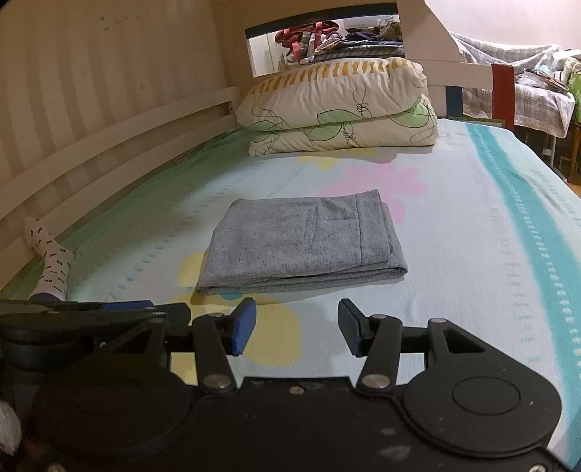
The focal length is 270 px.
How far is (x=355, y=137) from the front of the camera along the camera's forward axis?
0.759 meters

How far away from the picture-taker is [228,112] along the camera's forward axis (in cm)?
122.7

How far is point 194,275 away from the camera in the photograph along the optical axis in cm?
50.1

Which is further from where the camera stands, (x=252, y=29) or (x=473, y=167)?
(x=252, y=29)

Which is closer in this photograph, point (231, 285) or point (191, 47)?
point (231, 285)

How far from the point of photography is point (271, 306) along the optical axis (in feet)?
1.301

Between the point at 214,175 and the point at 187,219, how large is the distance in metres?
0.293

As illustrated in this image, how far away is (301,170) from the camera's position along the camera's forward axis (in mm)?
791

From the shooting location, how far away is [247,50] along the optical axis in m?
1.119

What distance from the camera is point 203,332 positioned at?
0.081 m

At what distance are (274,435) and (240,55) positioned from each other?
1.515 meters

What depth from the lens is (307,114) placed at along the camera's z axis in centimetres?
76.4

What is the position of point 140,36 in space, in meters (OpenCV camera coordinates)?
(-0.655, -0.854, 0.734)

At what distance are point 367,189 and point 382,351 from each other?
595 mm

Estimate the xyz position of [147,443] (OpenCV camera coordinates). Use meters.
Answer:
(-0.027, 0.038, 0.033)

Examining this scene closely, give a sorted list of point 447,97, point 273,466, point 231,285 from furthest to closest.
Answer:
point 447,97, point 231,285, point 273,466

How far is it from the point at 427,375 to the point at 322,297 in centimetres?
34.0

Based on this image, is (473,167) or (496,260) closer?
(496,260)

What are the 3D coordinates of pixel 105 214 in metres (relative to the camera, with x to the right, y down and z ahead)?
(-0.696, -0.092, 0.797)

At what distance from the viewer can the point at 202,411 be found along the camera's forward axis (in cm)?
4.6

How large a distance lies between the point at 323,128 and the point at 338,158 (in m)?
0.109

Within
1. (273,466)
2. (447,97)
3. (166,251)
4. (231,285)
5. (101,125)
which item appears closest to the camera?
(273,466)

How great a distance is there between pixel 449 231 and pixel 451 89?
84.3cm
